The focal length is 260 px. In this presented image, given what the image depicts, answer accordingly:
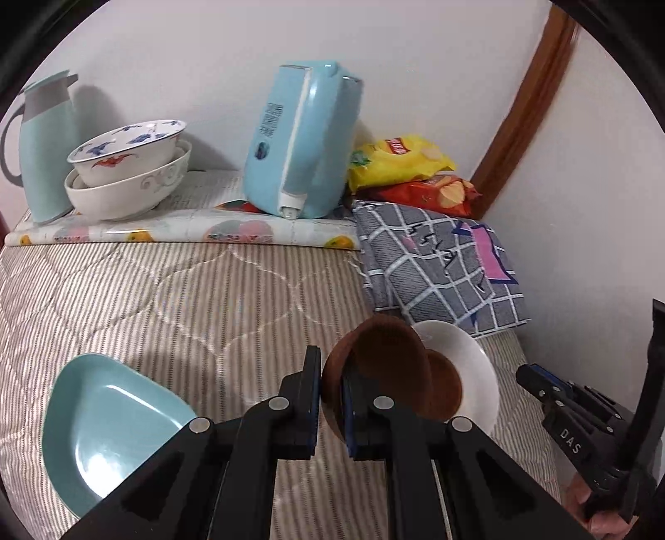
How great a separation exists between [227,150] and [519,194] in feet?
1.922

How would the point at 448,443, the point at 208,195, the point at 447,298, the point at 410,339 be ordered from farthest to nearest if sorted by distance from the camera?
1. the point at 208,195
2. the point at 447,298
3. the point at 410,339
4. the point at 448,443

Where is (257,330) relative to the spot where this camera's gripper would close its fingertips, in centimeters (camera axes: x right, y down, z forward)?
(-6.5, 0.4, 9.8)

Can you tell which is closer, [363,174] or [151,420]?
[151,420]

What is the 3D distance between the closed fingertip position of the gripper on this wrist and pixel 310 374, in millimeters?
40

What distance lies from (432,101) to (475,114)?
0.370 ft

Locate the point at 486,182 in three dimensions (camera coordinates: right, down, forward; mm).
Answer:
(362, -243, 466)

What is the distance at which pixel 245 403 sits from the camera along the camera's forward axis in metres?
0.184

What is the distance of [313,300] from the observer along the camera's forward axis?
0.266 metres

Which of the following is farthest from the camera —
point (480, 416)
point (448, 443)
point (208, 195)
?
point (208, 195)

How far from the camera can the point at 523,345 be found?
41.0 cm

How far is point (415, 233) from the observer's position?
0.296m

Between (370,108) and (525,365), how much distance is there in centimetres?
42.9

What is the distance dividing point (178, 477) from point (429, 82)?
53.7 centimetres

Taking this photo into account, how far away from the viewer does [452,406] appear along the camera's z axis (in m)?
0.193

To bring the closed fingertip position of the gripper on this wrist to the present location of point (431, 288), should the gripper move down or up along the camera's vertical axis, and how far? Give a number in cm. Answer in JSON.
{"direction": "up", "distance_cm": 3.5}

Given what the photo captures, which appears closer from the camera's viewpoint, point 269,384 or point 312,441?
point 312,441

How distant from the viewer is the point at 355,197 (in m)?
0.370

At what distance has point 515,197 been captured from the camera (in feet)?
1.379

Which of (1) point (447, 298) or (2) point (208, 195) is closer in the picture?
(1) point (447, 298)

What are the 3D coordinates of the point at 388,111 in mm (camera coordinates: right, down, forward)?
(106, -310, 360)

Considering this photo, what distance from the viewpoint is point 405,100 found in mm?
343

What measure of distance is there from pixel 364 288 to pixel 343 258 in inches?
1.92

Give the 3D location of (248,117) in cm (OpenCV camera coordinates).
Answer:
(-12.7, -27.4, 32.7)

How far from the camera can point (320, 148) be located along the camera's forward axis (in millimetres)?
204

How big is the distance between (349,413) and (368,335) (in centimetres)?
5.1

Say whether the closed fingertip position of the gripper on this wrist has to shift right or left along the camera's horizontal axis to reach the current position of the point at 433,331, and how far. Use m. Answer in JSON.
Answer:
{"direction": "right", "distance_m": 0.095}
